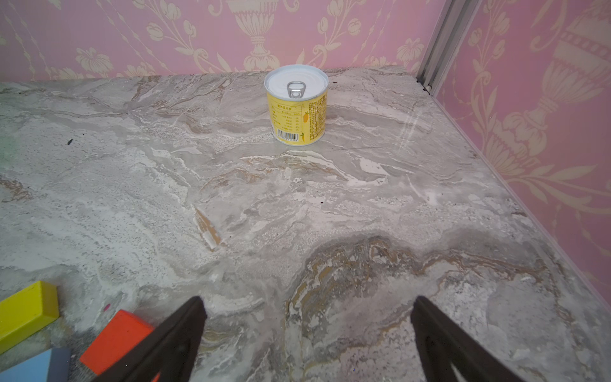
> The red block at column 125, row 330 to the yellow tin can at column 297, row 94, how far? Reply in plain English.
My estimate is 0.231m.
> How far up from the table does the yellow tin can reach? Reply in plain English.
It stands 0.063m high.
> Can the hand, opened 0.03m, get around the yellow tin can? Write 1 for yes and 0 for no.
0
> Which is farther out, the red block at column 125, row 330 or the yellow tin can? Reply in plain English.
It's the yellow tin can.
